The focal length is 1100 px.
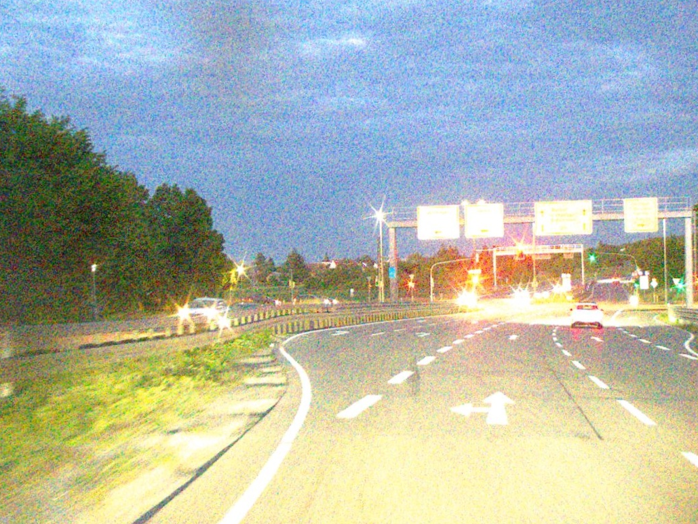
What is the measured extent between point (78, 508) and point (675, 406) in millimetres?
9846

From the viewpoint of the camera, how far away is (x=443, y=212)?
7970 centimetres

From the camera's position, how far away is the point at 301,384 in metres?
19.7

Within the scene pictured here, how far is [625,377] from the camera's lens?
873 inches

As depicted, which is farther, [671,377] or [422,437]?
[671,377]

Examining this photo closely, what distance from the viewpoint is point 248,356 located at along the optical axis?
30844 millimetres

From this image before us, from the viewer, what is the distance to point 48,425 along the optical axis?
41.0 feet

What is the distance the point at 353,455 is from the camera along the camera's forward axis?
10.7m

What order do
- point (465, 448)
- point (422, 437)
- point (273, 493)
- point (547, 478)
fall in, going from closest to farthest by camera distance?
point (273, 493) → point (547, 478) → point (465, 448) → point (422, 437)

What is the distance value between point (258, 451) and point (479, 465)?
234 centimetres

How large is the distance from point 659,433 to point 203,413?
6284mm

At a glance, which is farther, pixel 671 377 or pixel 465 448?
pixel 671 377

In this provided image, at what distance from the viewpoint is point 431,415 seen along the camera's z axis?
1446 cm

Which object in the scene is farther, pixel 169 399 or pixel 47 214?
pixel 47 214

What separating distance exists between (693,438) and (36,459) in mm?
6942

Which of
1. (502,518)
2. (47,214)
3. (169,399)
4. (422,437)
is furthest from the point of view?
(47,214)

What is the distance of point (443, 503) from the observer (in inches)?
322

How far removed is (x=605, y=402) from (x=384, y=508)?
9.14 meters

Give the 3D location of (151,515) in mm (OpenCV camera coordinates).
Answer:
(-1515, 1866, 8603)

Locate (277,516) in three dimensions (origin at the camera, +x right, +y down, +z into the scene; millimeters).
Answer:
(-500, 1705, 7750)

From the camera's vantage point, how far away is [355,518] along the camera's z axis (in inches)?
301

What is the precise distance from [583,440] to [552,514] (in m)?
4.27

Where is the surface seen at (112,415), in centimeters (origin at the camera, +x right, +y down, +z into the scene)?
(-301, 189, 1436)
